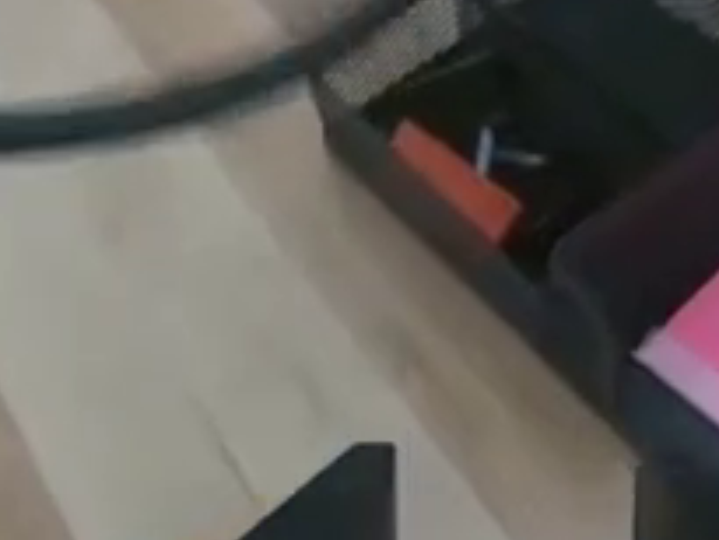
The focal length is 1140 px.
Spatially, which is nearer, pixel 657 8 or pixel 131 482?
pixel 657 8

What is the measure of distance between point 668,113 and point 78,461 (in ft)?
0.57

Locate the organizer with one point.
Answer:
(692,110)

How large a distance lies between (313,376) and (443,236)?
0.05m

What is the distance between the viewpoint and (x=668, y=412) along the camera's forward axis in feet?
0.89

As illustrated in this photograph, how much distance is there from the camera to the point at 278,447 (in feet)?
0.96

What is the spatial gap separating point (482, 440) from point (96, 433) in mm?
103

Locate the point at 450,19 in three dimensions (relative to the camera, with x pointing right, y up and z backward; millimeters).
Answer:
(28, 74, -341)

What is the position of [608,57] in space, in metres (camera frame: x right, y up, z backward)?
(0.062, 0.052, -0.280)

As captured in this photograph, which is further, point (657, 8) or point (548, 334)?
point (548, 334)

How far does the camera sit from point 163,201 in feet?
1.14

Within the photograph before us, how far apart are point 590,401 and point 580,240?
0.05 metres

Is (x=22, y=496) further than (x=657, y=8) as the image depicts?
Yes

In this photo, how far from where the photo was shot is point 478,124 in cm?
31.8

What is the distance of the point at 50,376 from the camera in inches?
12.52

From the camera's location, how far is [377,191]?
1.075 feet

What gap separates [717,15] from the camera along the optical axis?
9.45 inches

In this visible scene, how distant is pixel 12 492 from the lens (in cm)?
29.9
